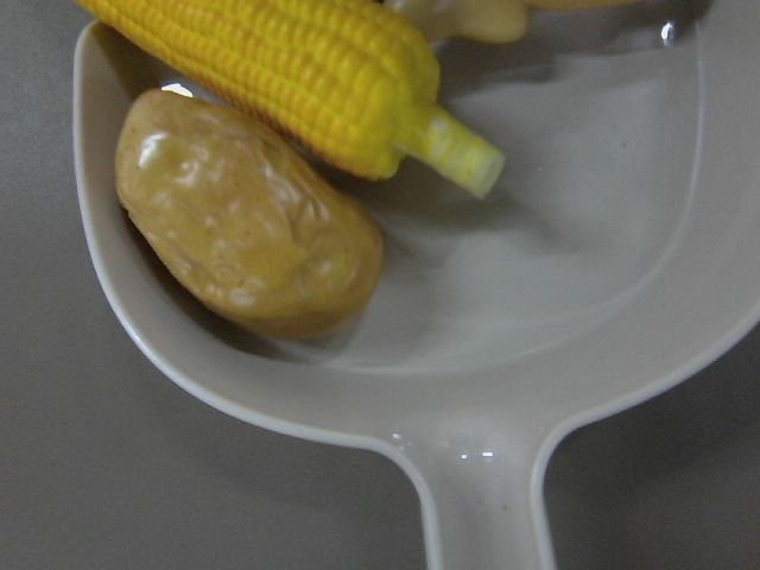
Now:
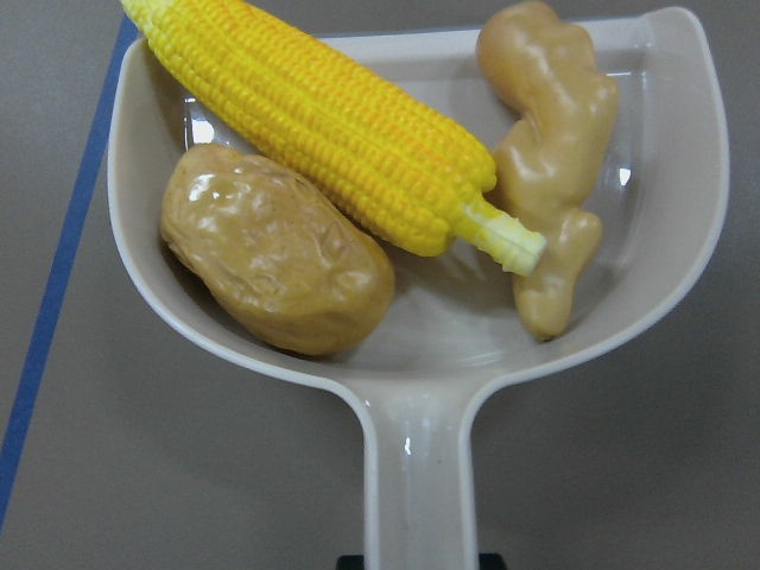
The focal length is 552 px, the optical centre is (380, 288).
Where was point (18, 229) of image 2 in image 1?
out of view
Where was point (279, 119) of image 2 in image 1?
moved
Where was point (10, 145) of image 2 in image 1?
out of view
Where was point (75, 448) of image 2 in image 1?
[41, 531]
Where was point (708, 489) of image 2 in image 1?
out of view
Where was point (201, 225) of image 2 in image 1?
moved
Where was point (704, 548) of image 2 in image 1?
out of view
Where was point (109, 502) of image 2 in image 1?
out of view
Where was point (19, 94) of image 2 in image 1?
out of view
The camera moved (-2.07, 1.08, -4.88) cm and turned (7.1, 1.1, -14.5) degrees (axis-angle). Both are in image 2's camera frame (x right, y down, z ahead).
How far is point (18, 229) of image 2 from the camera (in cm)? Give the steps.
Same point in image 1: out of view, so can't triangulate
Estimated depth ≈ 26.9 cm
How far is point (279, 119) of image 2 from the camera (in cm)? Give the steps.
Same point in image 1: it moved, so can't triangulate
Estimated depth ≈ 20.4 cm
